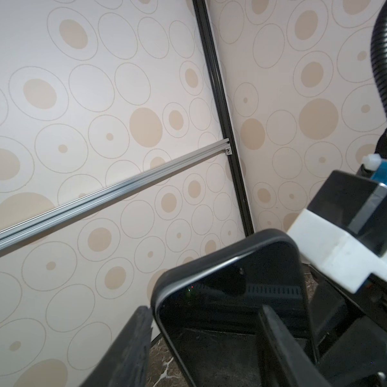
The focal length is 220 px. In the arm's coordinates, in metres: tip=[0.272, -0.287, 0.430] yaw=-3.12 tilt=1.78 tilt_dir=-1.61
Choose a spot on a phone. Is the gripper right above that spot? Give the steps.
Phone: pixel (231, 301)
Where the gripper would land: (201, 319)
Gap right in the picture ≈ 0.014 m
Gap up in the picture ≈ 0.008 m
Picture right, in the arm's axes = (cos(yaw), sin(yaw)) = (cos(-3.12), sin(-3.12)) = (-1.000, -0.022)
Picture up, in the arm's axes = (-sin(yaw), cos(yaw)) = (0.022, -1.000)
Move = gap right · picture right + gap up · picture up = 0.014 · (-1.000, -0.022) + 0.008 · (0.022, -1.000) = (-0.014, -0.008) m
New position = tip + move = (0.272, -0.287) + (-0.014, -0.008) = (0.258, -0.295) m
Length of the move = √((-0.014)² + (-0.008)²) = 0.016 m
Lined up (within 0.02 m)? 0.016 < 0.02, so yes
